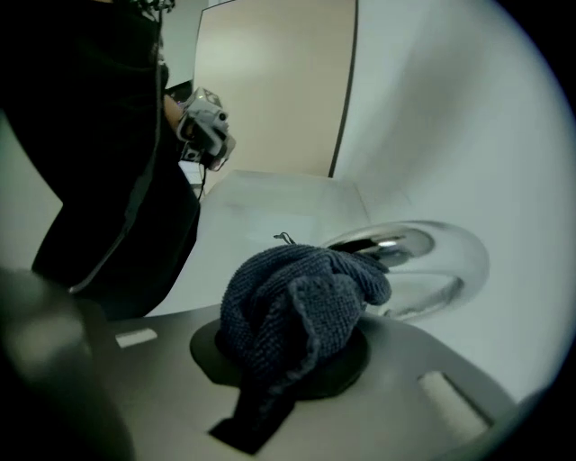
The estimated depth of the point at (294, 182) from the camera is 20.2 in.
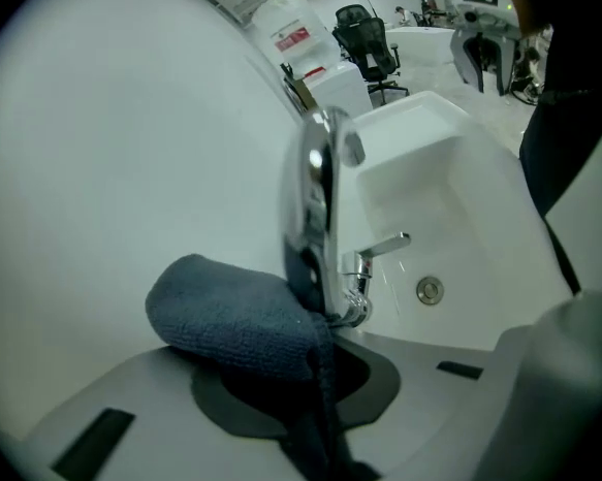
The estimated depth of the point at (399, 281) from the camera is 12.7 in.
